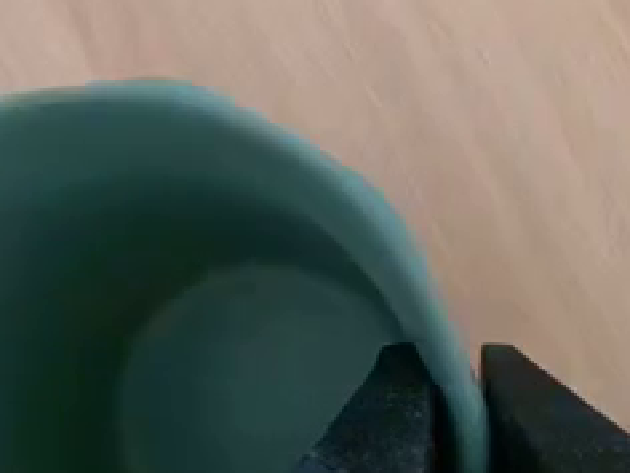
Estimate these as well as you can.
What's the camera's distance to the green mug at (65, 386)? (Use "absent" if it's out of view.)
15.8 cm.
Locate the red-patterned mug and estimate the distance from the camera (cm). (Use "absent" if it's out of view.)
absent
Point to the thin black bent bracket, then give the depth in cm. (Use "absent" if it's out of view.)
absent
